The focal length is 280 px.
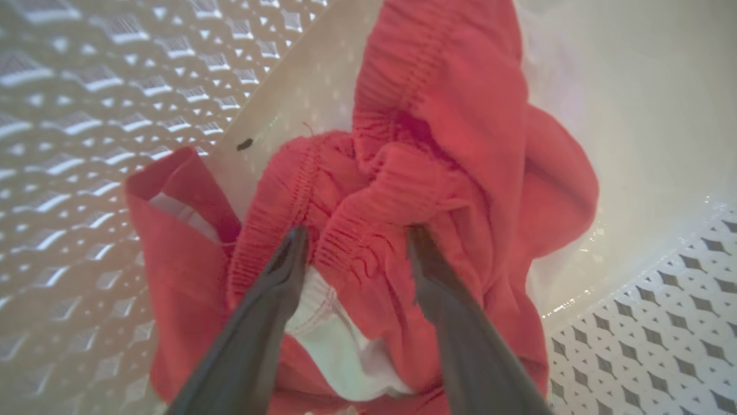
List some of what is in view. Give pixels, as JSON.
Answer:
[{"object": "clothing", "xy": [460, 150]}]

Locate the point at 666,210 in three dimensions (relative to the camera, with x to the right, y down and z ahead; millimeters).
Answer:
(159, 7, 140)

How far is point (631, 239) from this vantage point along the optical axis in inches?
5.69

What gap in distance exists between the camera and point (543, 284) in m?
0.153

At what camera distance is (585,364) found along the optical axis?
0.135m

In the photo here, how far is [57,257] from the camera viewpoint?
143 millimetres

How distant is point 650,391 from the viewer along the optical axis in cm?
11.3

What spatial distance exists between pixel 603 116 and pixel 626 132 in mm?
15

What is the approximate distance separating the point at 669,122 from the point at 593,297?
9.5cm

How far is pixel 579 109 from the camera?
12.5 centimetres

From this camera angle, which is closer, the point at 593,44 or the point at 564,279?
the point at 593,44

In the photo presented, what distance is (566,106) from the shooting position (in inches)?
4.96

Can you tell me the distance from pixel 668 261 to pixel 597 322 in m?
0.047

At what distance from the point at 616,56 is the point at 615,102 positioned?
20 millimetres

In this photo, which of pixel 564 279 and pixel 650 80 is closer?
pixel 650 80

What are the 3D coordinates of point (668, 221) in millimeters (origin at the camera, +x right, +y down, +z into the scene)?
(160, 13, 140)

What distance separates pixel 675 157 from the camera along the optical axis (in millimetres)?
129
